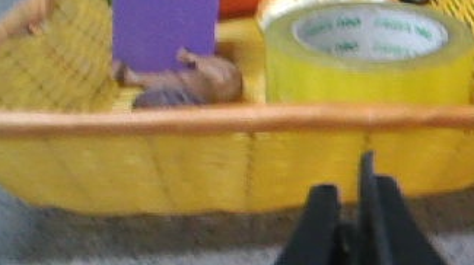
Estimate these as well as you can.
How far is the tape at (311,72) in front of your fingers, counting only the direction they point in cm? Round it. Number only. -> 21
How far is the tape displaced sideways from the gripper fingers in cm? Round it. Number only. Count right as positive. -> -2
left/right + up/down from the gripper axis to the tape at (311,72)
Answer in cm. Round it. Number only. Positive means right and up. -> (-2, -6)
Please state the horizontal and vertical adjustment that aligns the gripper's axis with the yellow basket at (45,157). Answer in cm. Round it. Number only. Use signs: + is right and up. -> (-12, -7)
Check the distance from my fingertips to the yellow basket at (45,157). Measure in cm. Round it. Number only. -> 21
